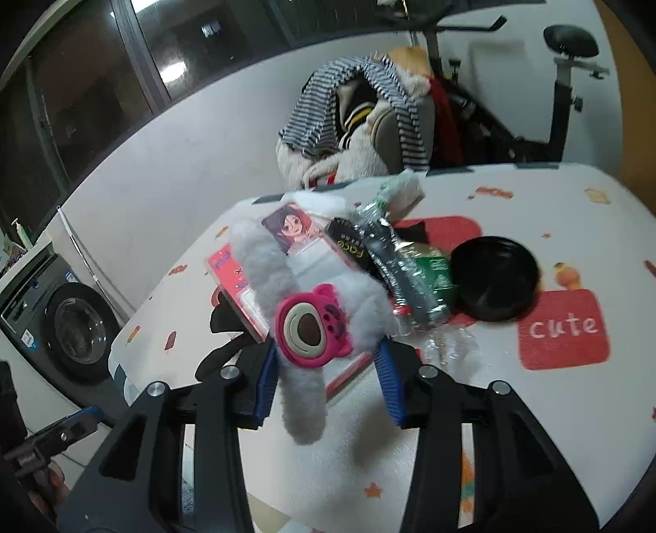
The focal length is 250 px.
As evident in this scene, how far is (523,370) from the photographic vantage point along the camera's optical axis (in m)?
0.13

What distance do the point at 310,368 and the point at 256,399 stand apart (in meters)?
0.03

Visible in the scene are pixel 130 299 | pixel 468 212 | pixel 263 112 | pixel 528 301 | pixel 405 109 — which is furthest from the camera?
pixel 130 299

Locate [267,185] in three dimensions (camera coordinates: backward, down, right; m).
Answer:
(-1.106, -0.359, -0.284)

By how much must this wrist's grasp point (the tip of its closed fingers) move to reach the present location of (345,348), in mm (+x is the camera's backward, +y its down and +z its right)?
(32, -3, 5)

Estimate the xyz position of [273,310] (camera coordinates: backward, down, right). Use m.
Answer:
(-0.101, 0.019, -0.022)

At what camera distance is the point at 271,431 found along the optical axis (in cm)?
17.1

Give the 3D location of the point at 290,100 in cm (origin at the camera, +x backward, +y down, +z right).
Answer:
(-95.7, -73.3, -17.3)

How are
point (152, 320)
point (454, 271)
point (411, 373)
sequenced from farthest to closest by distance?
point (152, 320) → point (454, 271) → point (411, 373)

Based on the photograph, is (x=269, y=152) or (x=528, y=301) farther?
(x=269, y=152)

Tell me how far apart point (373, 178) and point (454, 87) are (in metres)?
0.71

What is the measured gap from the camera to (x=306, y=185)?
0.86 meters

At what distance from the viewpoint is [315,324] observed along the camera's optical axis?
0.322 feet

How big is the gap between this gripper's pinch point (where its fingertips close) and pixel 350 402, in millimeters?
84

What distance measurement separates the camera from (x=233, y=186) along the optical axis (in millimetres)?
1053

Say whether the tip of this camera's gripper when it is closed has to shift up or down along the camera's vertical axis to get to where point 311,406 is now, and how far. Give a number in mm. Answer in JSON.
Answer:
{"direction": "down", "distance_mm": 24}

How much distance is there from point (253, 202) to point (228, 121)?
56.3 cm

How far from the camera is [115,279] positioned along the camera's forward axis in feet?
3.19

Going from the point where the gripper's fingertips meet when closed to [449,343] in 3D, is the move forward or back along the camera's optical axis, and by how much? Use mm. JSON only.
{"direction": "forward", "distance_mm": 22}

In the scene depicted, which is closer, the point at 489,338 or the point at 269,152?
the point at 489,338

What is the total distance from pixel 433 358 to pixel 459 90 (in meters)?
1.05

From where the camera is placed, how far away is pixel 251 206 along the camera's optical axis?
63.4 cm

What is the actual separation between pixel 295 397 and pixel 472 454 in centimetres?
12.4

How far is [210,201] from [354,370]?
1.09m

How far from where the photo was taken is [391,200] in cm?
33.3

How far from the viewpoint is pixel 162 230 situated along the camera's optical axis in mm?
1002

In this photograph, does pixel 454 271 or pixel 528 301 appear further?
pixel 454 271
